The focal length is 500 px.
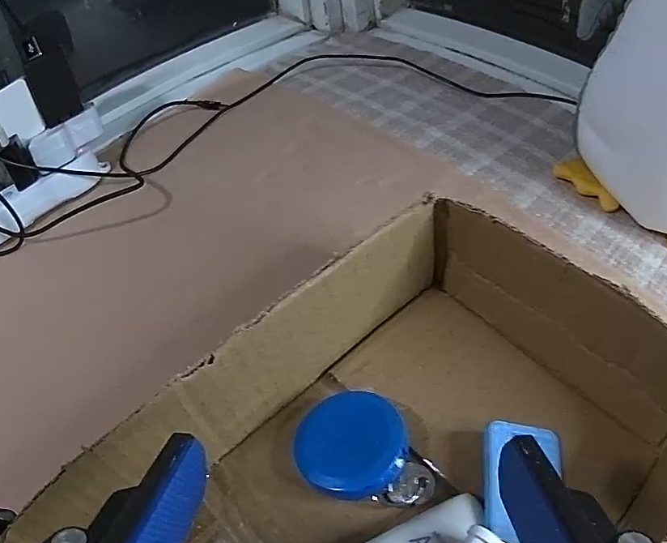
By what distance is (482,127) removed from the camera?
391 mm

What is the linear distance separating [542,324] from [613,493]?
0.088m

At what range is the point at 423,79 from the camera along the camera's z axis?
45.8 cm

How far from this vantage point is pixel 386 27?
54.0 centimetres

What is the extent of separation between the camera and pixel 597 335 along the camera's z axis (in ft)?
0.659

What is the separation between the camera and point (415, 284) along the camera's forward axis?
0.863 feet

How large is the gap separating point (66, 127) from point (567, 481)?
44.3 centimetres

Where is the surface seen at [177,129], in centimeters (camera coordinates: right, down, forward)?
(-14.7, -13.5, 44.5)

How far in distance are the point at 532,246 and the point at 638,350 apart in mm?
66

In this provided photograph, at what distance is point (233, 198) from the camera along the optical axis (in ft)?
1.178

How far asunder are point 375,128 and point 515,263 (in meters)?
0.212

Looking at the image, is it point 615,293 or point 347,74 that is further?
point 347,74

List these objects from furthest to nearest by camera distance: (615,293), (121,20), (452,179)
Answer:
(121,20) > (452,179) > (615,293)

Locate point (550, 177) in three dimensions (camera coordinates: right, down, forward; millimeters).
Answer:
(157, -71, 339)

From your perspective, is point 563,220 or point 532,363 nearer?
point 532,363

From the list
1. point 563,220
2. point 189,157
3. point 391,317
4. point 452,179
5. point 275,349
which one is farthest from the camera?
point 189,157

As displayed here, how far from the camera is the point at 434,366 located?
0.239 metres

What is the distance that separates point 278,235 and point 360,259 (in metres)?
0.114

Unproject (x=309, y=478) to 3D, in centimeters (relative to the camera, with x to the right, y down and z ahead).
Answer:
(-1.0, 8.7, 19.8)

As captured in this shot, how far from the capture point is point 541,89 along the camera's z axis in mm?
421

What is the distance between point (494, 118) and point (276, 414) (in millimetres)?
306

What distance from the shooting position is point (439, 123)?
0.400 meters
